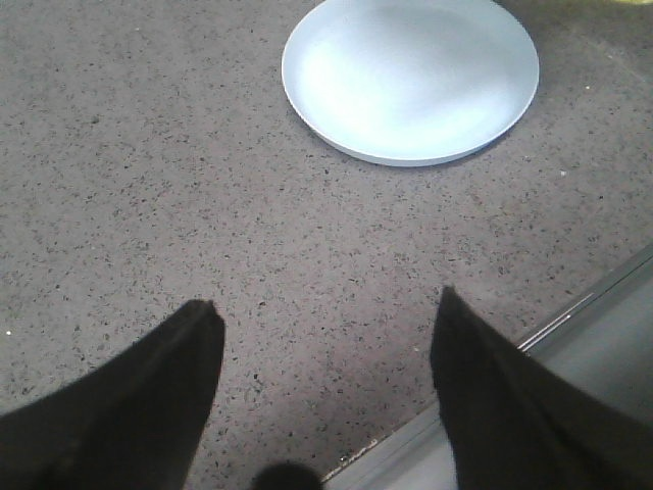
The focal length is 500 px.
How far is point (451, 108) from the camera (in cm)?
35.8
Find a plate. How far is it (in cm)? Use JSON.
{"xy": [402, 82], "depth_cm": 37.4}
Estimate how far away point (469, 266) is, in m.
0.30
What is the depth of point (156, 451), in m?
0.09
